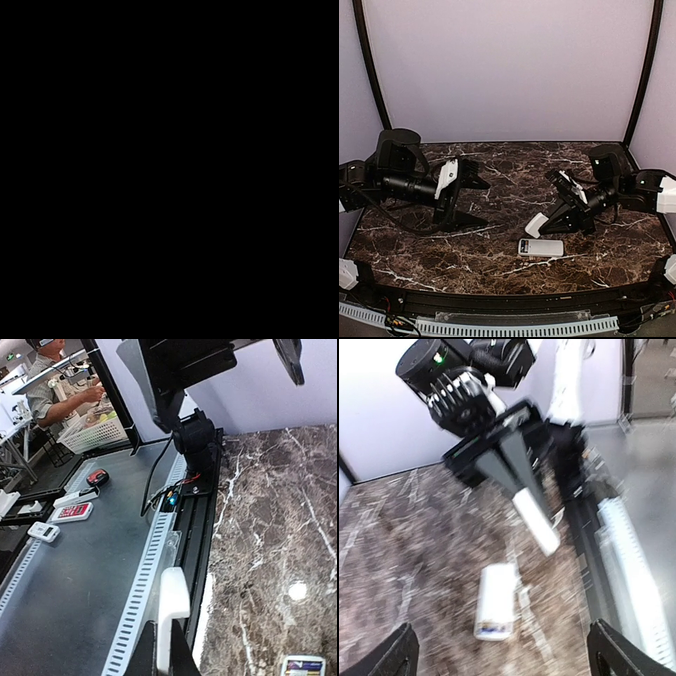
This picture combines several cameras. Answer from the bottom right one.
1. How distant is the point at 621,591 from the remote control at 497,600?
21.1 cm
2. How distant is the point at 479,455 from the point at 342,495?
80.2 cm
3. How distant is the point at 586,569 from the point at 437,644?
29.4 cm
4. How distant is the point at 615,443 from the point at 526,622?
53.1 cm
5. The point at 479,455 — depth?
20.3 cm
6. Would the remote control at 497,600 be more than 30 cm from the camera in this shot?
yes
